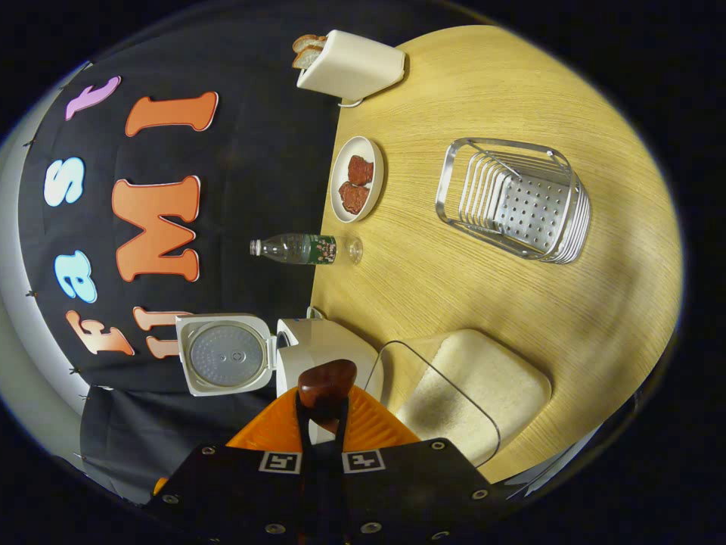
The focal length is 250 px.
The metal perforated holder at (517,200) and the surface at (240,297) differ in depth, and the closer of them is the metal perforated holder at (517,200).
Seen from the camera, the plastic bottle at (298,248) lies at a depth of 0.42 meters.
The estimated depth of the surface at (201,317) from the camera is 0.42 meters.
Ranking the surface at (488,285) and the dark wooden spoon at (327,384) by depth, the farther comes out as the surface at (488,285).
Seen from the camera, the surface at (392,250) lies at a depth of 0.41 meters.
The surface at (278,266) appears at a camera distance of 0.76 meters.
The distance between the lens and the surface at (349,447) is 0.07 meters.
